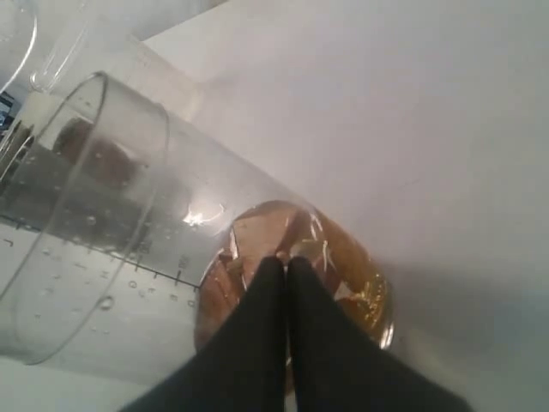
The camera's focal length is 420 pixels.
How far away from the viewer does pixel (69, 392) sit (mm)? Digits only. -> 366
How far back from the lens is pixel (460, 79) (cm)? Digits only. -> 22.7
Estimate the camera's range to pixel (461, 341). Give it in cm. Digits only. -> 16.6
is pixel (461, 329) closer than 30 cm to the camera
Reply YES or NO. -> YES
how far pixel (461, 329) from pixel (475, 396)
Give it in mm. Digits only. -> 24
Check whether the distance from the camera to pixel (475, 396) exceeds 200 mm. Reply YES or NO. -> NO
